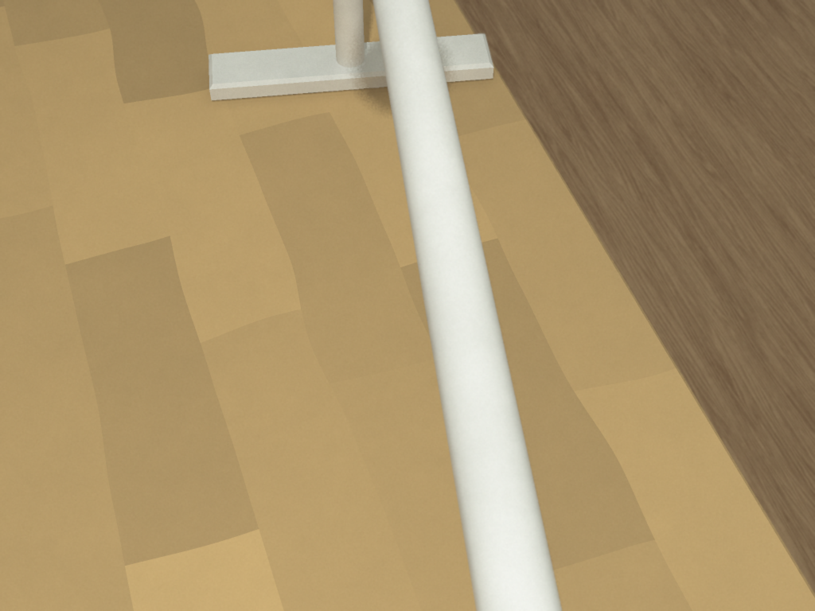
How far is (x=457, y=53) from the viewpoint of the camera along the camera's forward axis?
65.9 cm

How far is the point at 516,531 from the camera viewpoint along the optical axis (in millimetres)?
222

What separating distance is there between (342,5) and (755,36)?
1266 millimetres

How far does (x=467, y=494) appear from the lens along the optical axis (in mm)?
231

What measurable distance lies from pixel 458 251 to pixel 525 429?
0.26 metres

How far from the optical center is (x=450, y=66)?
2.142 feet

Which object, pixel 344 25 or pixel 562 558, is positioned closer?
pixel 562 558

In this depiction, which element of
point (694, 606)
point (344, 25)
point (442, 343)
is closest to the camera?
point (442, 343)

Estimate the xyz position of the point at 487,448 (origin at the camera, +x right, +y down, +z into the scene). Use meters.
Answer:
(0.016, 0.029, 0.234)

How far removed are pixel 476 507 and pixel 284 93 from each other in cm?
46.0

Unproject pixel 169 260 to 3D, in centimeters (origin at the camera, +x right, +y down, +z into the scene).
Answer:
(-11.9, -2.2, 57.7)

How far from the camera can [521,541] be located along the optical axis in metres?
0.22

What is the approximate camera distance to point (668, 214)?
1502 millimetres

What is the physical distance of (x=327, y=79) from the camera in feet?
2.12

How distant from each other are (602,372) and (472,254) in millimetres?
281

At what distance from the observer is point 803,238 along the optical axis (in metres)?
1.48

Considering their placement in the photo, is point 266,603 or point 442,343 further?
point 266,603

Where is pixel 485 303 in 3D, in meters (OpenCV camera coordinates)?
(0.017, 0.000, 0.259)

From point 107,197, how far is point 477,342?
1.307 ft

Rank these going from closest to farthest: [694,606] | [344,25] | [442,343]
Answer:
1. [442,343]
2. [694,606]
3. [344,25]

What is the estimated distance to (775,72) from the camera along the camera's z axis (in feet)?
5.51

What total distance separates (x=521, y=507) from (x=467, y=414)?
0.02 meters
